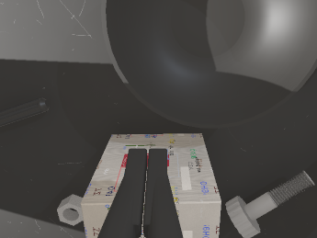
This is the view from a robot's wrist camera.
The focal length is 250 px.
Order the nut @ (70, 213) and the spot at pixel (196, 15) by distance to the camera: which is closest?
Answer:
the spot at pixel (196, 15)
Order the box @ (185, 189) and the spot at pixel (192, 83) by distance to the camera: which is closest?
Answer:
the box @ (185, 189)
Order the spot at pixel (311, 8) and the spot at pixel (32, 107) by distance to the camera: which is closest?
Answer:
the spot at pixel (311, 8)
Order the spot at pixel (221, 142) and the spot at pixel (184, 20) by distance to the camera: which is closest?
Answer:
the spot at pixel (184, 20)
